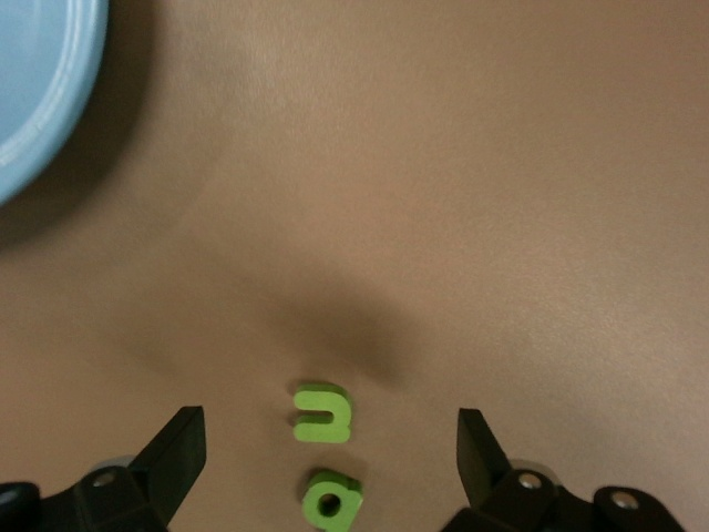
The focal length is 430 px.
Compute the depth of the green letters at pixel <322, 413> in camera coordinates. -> ~0.188 m
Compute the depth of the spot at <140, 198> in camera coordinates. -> ~0.177 m
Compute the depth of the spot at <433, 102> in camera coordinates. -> ~0.170 m
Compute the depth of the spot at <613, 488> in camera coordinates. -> ~0.101 m
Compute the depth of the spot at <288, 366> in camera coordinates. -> ~0.186 m
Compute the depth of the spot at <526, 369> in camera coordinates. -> ~0.184 m
